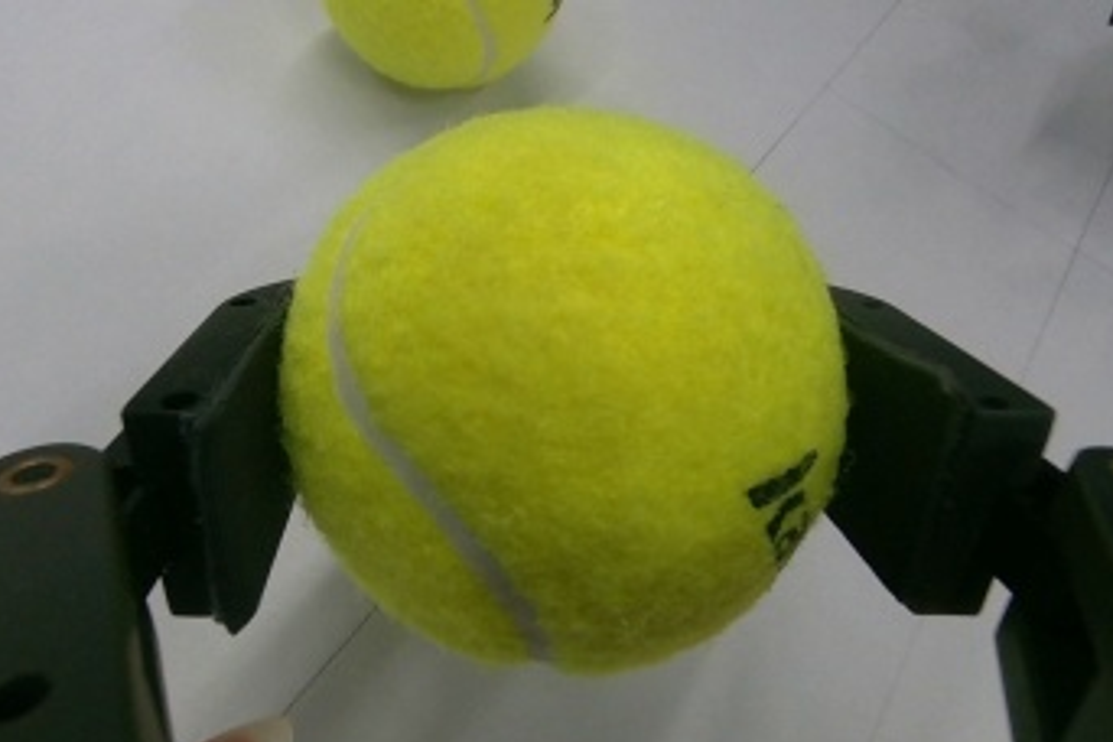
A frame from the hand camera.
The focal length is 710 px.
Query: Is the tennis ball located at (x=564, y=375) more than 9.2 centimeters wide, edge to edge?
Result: Nope
